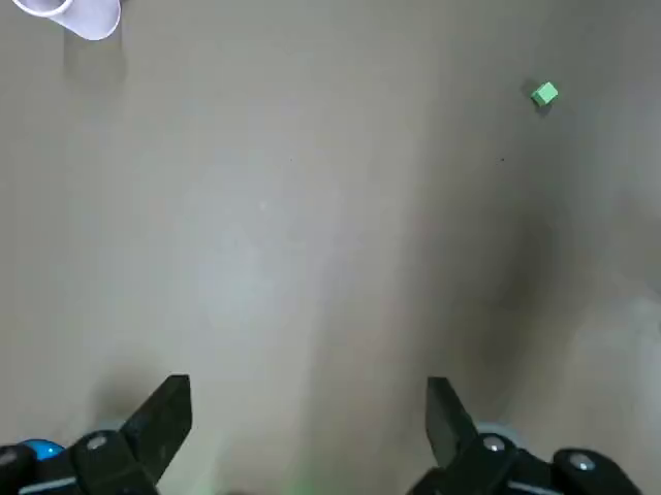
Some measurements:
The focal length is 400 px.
Input: Please report the distance between the lens and the spot at pixel [203, 63].
Output: The depth is 0.559 m.
Input: Find the depth of the spot at pixel [497, 250].
Output: Depth: 0.589 m.
Input: What is the distance between the camera and the spot at pixel [300, 185]?
Output: Roughly 0.584 m.
Input: The spot at pixel [60, 192] to the spot at pixel [300, 185], how far?
Output: Straight line: 0.366 m.
Input: From where this photo was taken, how far away is the spot at pixel [585, 190]?
Output: Depth: 0.567 m.
Input: Less than 1 m between the lens and the spot at pixel [60, 192]?
Output: Yep
Input: How far back from the lens is the spot at pixel [640, 427]?
Output: The depth is 0.632 m.
Input: Check whether the distance from the camera to the spot at pixel [220, 51] is below 0.4 m.
Output: Nope
